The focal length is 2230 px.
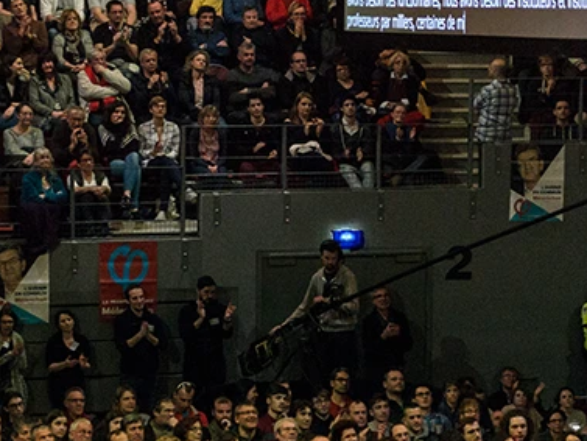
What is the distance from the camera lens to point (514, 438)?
51.8 ft

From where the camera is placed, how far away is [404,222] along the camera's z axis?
1961 cm

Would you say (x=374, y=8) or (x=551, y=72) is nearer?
(x=374, y=8)

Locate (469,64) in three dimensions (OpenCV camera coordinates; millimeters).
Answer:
(1676, -1481, 21305)

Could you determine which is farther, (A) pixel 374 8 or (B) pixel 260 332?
(B) pixel 260 332

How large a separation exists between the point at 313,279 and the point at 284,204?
2.97 feet

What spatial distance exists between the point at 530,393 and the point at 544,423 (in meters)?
1.54

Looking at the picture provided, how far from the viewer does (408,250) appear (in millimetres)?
19690

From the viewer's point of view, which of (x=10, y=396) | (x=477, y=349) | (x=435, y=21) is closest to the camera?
(x=435, y=21)

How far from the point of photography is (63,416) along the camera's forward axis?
1595cm

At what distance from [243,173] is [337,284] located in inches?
55.0

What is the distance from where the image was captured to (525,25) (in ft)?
38.0

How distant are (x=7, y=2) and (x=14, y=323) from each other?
321 centimetres

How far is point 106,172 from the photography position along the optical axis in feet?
61.4

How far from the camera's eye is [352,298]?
1829 cm

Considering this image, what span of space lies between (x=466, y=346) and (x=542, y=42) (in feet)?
29.1

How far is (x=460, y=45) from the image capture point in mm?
12187

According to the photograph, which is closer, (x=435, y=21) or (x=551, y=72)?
(x=435, y=21)

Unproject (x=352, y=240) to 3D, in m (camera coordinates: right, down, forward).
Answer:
(0.51, 0.18, 19.27)

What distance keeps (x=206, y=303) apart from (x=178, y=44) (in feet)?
9.09

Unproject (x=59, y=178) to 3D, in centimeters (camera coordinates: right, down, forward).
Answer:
(-192, -35, 1831)

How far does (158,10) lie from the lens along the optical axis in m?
19.9

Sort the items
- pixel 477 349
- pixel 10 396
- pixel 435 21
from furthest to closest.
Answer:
pixel 477 349, pixel 10 396, pixel 435 21
